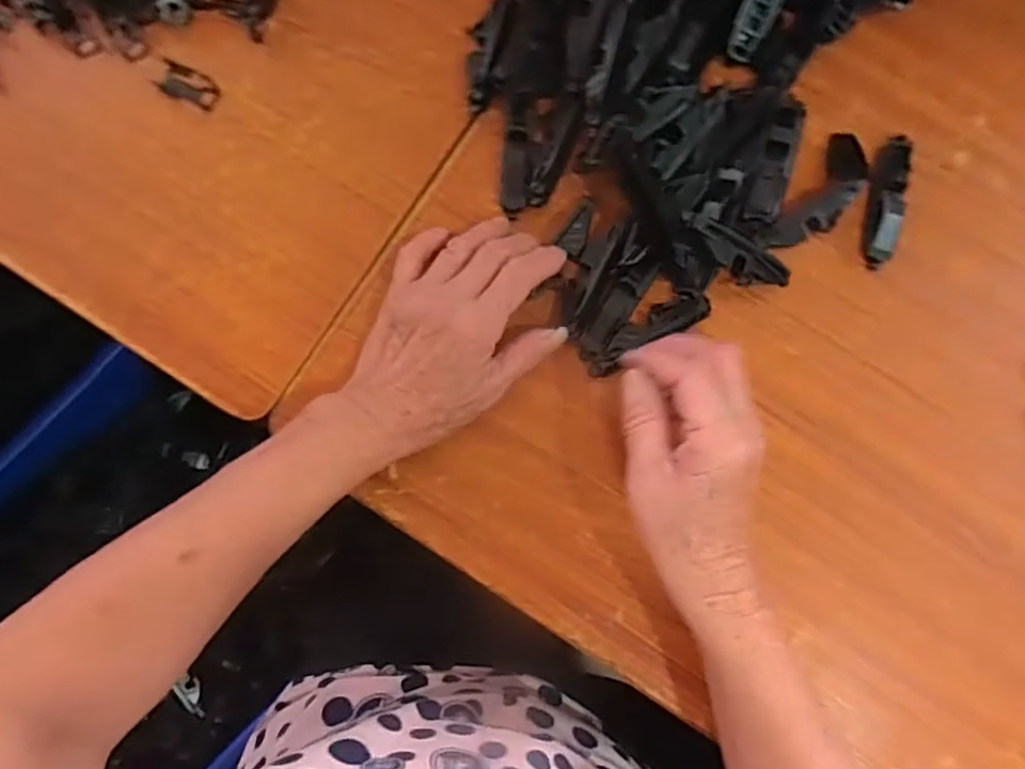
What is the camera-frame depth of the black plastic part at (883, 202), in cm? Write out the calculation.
Edges: (895, 136), (876, 269)
True size across the view: about 8.1 cm
Apparent size = sqrt((895 - 876)^2 + (269 - 136)^2) = 134 px
Focal length: about 690 px
Depth = focal length * true size / apparent size = 690 * 8.1 / 134 = 41.7 cm
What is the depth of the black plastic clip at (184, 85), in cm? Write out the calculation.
Edges: (161, 75), (220, 98)
True size across the view: about 4.1 cm
Apparent size = sqrt((220 - 161)^2 + (98 - 75)^2) = 63 px
Depth = focal length * true size / apparent size = 690 * 4.1 / 63 = 44.9 cm
